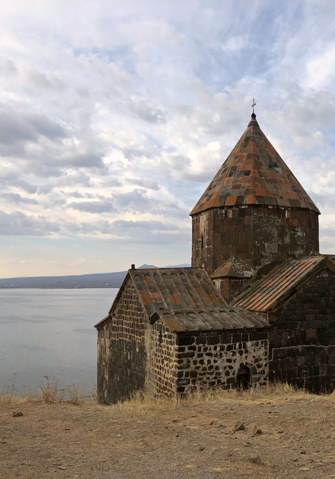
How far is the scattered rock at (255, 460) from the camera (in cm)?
465.6
